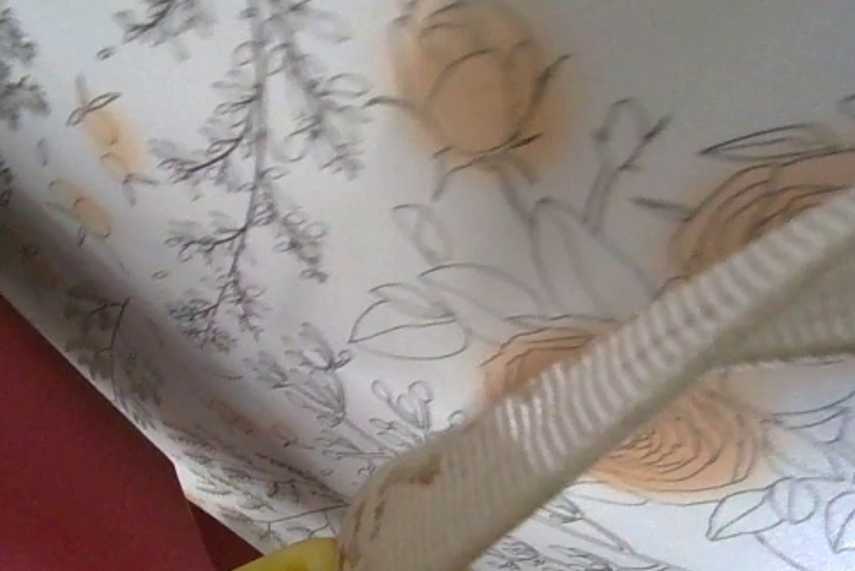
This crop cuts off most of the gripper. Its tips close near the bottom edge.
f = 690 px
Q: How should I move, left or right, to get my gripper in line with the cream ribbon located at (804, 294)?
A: right
